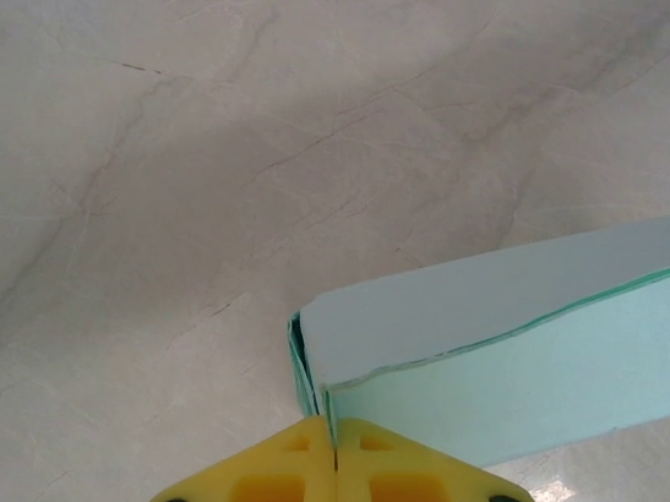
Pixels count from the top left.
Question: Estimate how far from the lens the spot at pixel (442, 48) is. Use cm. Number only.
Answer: 23.2

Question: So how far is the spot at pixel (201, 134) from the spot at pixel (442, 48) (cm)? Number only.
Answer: 12.1

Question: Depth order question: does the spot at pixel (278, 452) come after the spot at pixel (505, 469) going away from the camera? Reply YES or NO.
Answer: NO

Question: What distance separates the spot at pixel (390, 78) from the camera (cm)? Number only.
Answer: 22.7

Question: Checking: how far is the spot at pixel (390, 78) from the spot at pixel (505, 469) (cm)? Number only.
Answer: 18.3

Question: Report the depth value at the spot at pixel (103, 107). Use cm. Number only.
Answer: 21.1

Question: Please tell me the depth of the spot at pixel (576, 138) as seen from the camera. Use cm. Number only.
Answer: 23.1

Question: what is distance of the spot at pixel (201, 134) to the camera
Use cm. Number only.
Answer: 21.4

